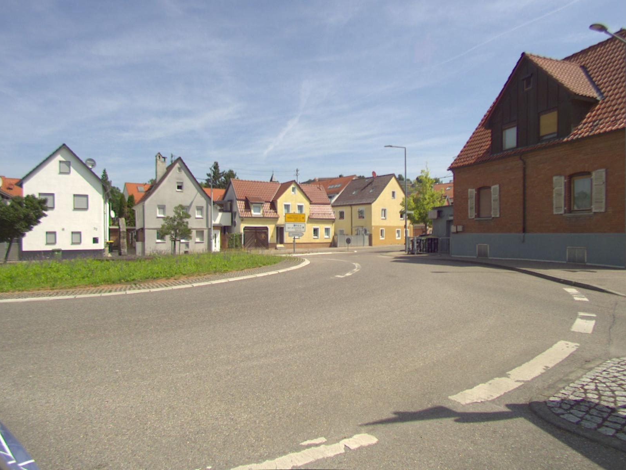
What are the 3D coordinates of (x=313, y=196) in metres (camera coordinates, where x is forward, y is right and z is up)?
(47.41, 0.10, 4.51)

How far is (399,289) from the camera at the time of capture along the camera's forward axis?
883 centimetres

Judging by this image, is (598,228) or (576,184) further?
(576,184)

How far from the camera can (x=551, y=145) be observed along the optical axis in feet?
52.6

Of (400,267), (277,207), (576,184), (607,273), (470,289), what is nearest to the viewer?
(470,289)

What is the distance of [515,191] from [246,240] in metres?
28.3

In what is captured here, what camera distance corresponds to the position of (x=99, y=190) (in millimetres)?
32472

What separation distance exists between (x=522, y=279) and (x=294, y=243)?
34432 mm

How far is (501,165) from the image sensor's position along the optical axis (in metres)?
18.6

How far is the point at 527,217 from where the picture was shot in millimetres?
17217

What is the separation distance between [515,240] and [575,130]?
4.93m

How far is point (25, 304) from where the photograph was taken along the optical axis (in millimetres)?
7571

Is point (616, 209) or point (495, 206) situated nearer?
point (616, 209)

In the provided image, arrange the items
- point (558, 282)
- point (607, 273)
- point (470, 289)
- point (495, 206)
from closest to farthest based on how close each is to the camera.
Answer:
point (470, 289) → point (558, 282) → point (607, 273) → point (495, 206)

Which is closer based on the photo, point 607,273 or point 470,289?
point 470,289

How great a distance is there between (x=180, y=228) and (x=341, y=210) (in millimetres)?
24194

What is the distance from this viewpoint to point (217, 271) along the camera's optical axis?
1144 cm

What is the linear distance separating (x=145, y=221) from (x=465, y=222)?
26.7m

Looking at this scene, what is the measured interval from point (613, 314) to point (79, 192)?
35346 millimetres

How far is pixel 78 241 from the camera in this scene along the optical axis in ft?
104

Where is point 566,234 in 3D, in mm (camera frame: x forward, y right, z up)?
(15546, 9920, 34)

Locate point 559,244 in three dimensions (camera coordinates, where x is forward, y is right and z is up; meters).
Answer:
(15.79, 9.81, -0.36)

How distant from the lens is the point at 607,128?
45.4 ft
